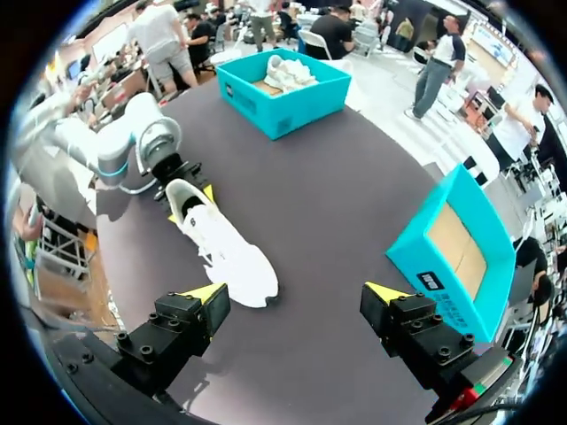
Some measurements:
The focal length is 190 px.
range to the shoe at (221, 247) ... 28.8cm
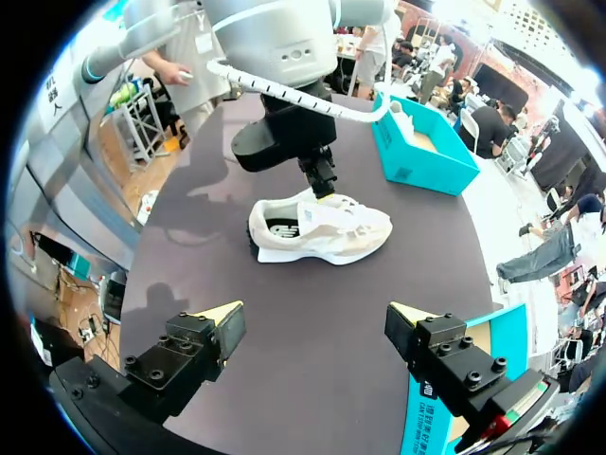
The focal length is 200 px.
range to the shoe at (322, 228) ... 31.6cm
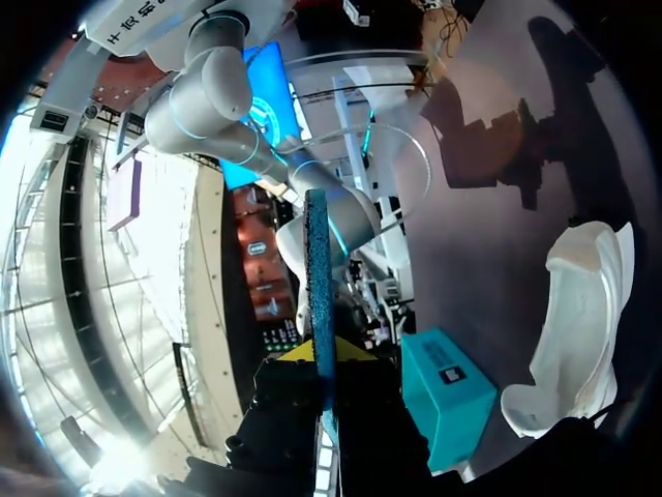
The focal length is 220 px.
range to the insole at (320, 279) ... 7.5cm
